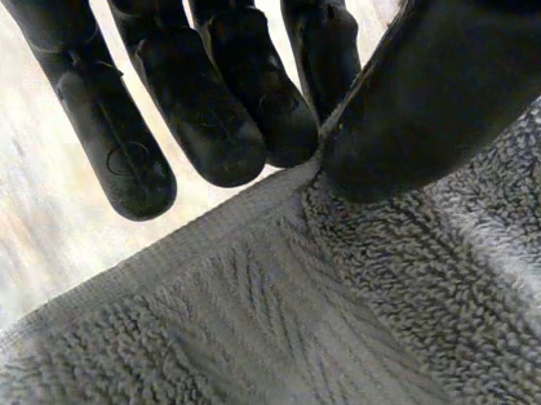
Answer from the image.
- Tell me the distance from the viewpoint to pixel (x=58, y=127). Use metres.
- 0.556 metres
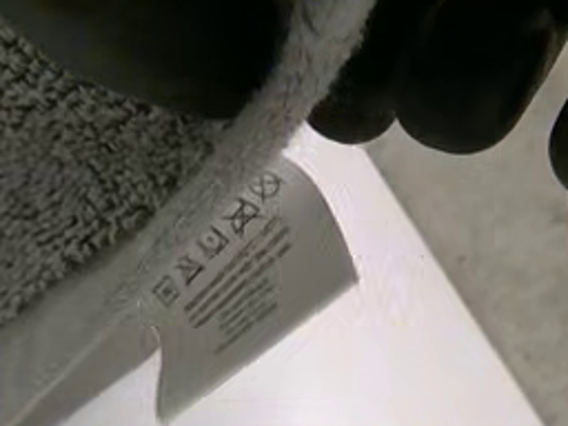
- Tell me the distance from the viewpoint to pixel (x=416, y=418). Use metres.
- 0.553 metres
